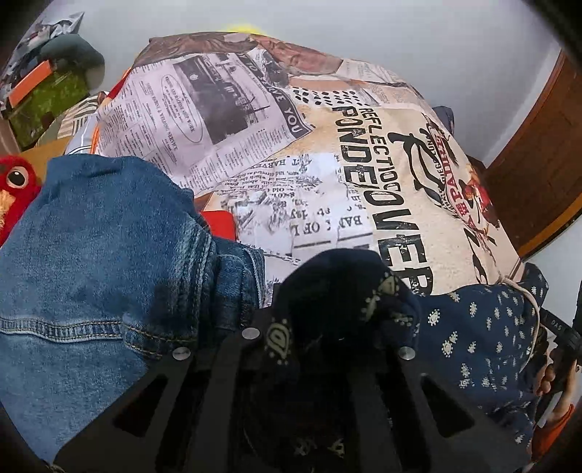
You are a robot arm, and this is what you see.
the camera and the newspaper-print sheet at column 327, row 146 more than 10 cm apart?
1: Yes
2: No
1: Yes

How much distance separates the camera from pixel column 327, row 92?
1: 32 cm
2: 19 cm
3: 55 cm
1: 32 cm

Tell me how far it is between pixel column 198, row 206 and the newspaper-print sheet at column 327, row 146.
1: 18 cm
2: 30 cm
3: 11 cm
1: 18 cm

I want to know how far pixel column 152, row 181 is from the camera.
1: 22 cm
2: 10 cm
2: 10 cm

